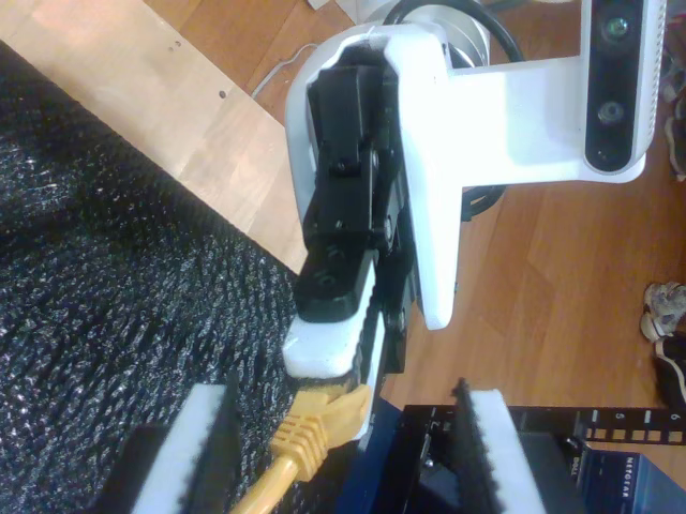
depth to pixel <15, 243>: 0.426m.
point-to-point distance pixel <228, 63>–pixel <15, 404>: 1.344m.
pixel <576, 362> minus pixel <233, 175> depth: 1.889m.
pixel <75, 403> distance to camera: 0.438m.
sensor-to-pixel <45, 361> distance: 0.429m.
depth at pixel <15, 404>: 0.415m.
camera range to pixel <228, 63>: 1.630m.
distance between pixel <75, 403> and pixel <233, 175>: 0.283m.
